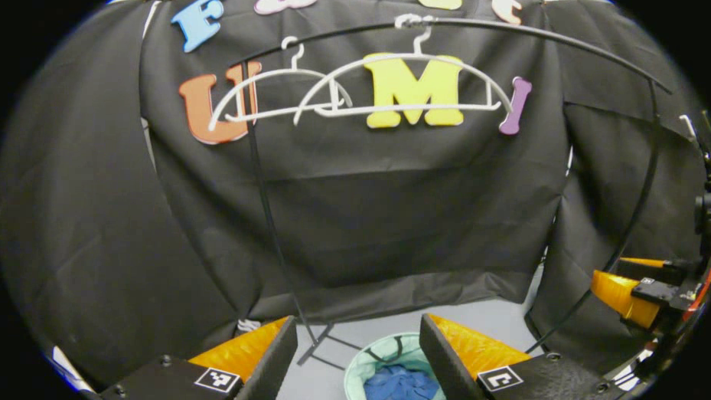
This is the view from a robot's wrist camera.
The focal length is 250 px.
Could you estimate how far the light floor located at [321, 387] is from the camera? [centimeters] It's about 81.3cm away.
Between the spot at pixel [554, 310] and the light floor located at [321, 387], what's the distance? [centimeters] Around 124.7cm.
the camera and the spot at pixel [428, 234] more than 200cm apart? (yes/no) No.
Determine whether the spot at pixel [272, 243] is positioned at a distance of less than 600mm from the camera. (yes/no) No.
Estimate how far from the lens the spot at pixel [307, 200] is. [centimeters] Estimated at 85.4cm.
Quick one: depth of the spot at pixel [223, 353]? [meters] The spot at pixel [223, 353] sits about 0.089m away.
